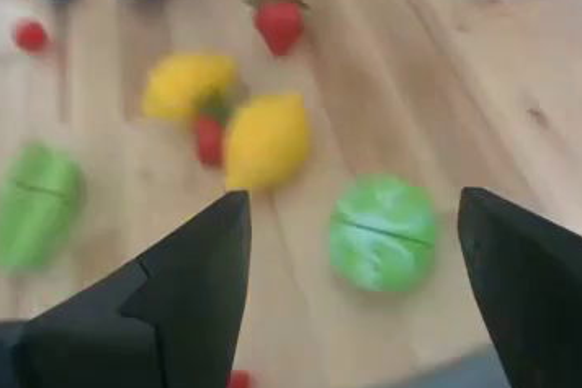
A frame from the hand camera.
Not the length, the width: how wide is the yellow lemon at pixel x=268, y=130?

about 1.8 inches

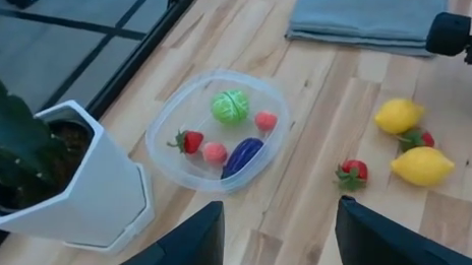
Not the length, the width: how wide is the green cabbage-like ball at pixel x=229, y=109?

about 1.9 inches

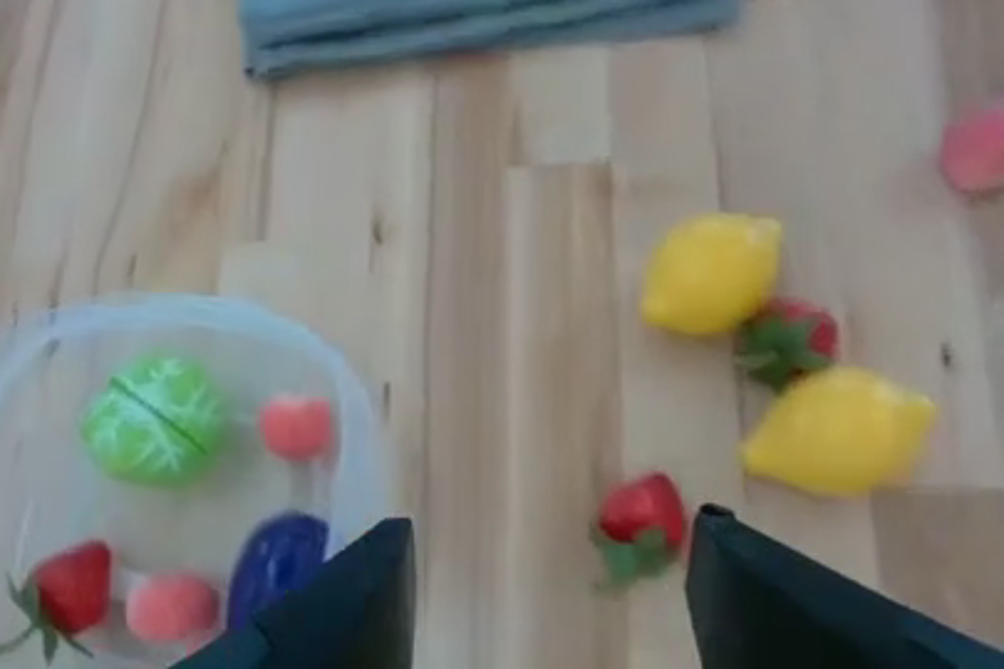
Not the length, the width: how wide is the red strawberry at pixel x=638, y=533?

about 1.3 inches

